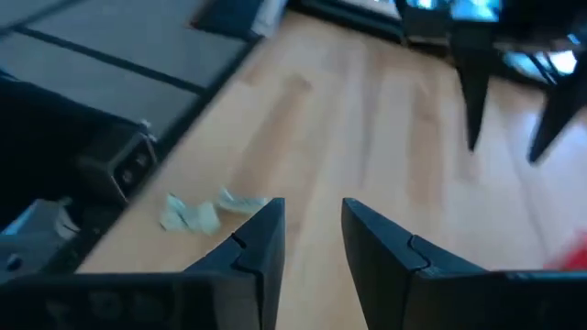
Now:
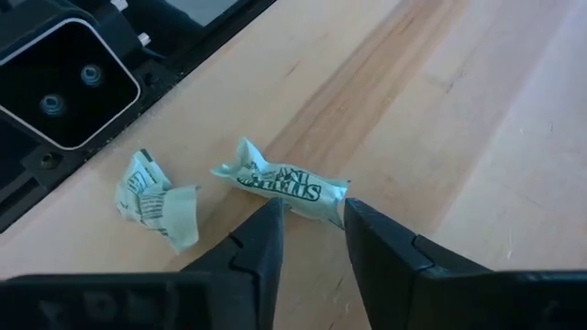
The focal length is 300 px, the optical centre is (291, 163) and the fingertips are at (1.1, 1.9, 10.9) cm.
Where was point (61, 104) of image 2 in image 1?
[130, 175]
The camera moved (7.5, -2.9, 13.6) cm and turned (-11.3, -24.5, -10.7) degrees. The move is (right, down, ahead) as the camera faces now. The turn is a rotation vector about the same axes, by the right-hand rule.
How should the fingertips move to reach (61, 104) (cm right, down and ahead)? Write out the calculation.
Same point in image 1: (130, 175)
Lens distortion: small
With the camera's turn undone = (130, 175) rotated by (11.3, 24.5, 10.7) degrees = (275, 101)
Disparity in x = 275 - 61 = 214 px
Pixels from centre = 275 - 291 = -16 px
Depth = (focal length * move right - pixels from centre * move ahead) / disparity = (300 * 7.5 - (-16) * 13.6) / 214 = (2250 - (-217.6)) / 214 = 2467.6 / 214 = 11.5 cm
Right of the camera ≈ -9.0 cm
Down from the camera ≈ -2.3 cm
From the fingertips = (right, down, depth) - fingertips = (-9.0, -2.3, 11.5) - (1.1, 1.9, 10.9) = (-10.1, -4.2, 0.6) cm
Would closing now pinch that exact spot? no
